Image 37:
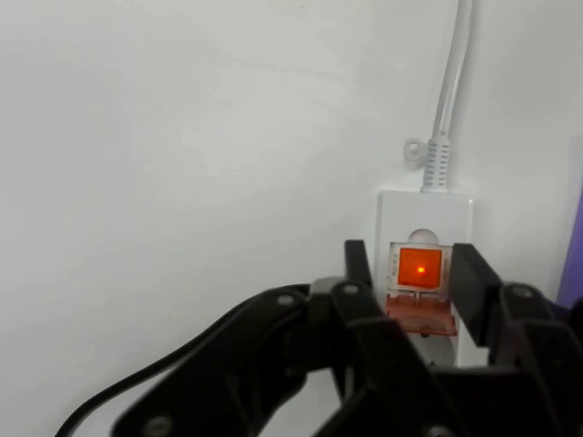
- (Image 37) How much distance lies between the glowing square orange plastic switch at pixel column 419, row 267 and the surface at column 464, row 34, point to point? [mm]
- 137mm
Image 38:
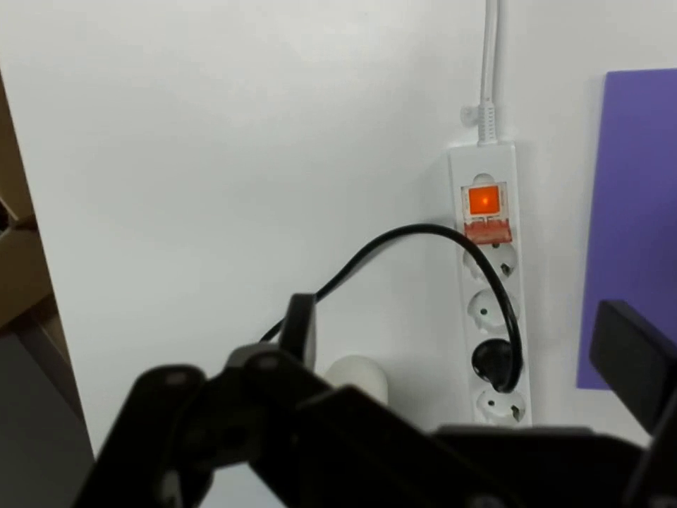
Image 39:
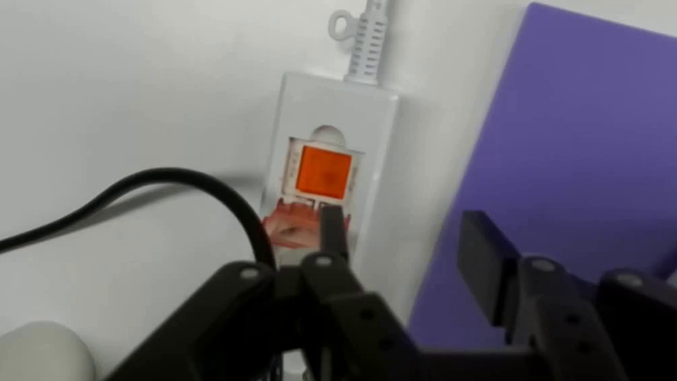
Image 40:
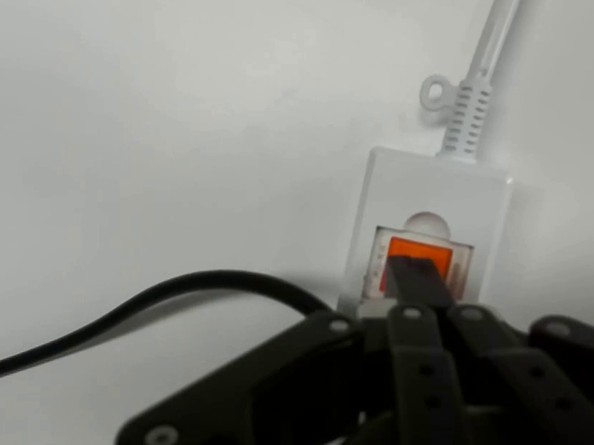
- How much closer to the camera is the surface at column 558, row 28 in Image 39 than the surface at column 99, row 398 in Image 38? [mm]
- 338mm
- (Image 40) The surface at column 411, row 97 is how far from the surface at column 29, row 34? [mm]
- 169mm
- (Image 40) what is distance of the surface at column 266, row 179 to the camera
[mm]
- 224mm
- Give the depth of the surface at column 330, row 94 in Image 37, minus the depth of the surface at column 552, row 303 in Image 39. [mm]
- 163mm
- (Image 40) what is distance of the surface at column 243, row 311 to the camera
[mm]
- 230mm
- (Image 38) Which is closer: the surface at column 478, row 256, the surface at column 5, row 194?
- the surface at column 478, row 256
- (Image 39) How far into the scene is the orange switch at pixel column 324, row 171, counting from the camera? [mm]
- 213mm
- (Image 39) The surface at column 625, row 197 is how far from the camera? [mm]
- 227mm
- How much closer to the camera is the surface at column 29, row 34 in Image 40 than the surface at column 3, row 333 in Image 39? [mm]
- 60mm
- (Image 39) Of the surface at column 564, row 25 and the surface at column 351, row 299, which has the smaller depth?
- the surface at column 351, row 299
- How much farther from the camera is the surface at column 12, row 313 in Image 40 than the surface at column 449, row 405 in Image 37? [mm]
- 179mm
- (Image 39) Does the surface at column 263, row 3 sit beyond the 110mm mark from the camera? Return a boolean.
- true
